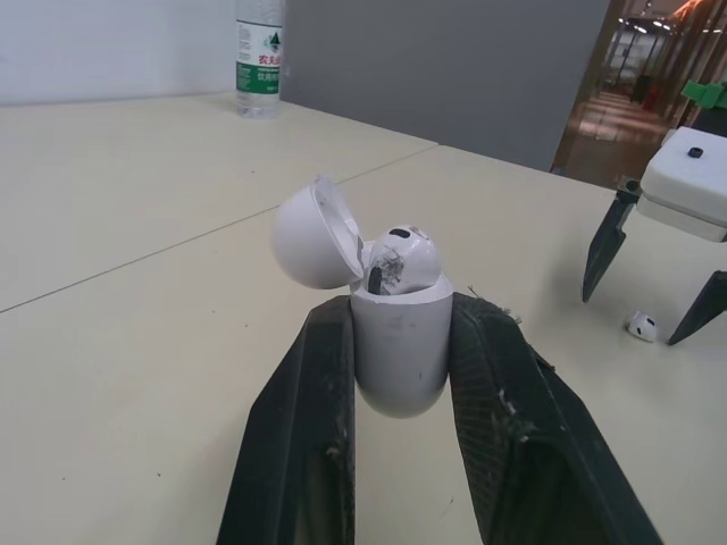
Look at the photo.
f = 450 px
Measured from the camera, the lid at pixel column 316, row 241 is 3in away.
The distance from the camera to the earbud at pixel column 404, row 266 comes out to 3in.
